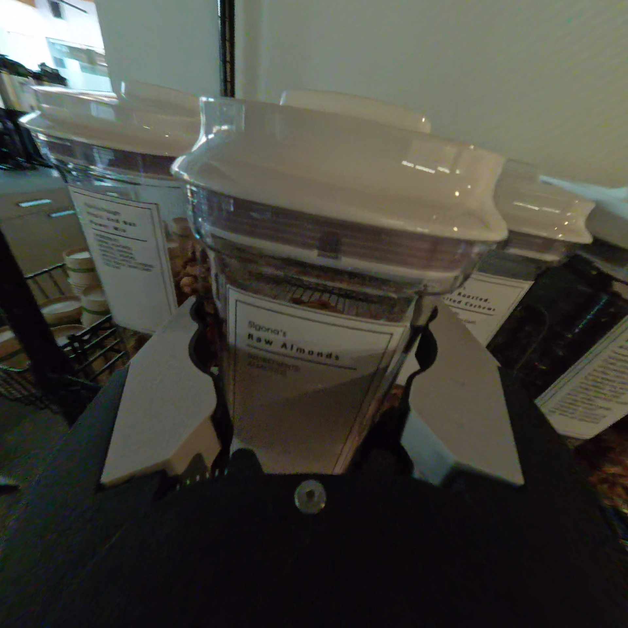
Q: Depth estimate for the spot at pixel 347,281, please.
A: 2.9 inches
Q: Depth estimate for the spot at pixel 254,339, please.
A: 3.7 inches
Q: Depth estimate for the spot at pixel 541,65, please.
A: 16.0 inches
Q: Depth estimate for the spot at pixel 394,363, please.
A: 3.9 inches
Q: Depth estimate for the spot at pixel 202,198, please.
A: 2.7 inches
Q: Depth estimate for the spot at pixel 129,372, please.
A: 3.2 inches
